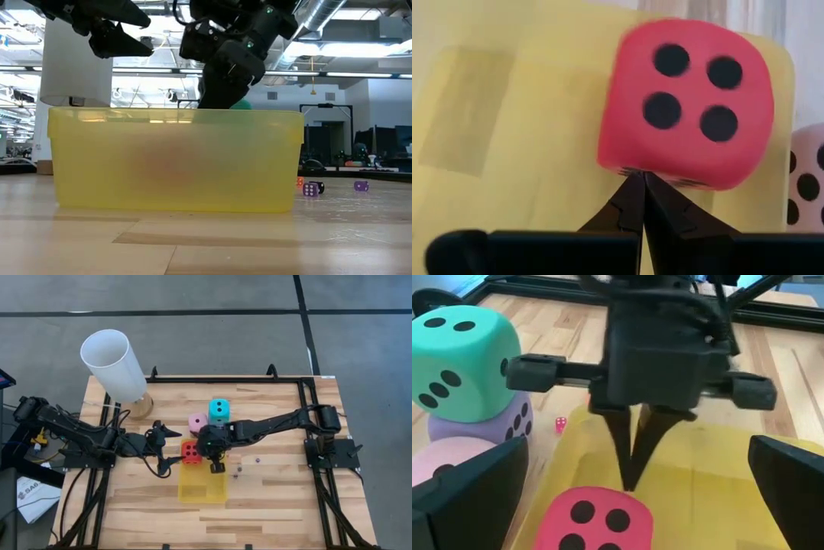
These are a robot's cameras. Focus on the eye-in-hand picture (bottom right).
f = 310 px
Query: How much space is there between your fingertips and the purple die at (500, 425)? Reply in plain English.
Result: 22 cm in a straight line.
Query: How far is the red die at (594, 524) from where the fingertips are? Reply in plain English.
Result: Around 13 cm, I'd say.
Query: how much to nudge the hand left or right for the cyan die at (458, 354)
Reply in plain English.
Result: It comes to 13 cm left.
Query: What forward advance puts the fingertips level with the cyan die at (458, 354)? Reply in plain English.
Result: Estimated 13 cm.
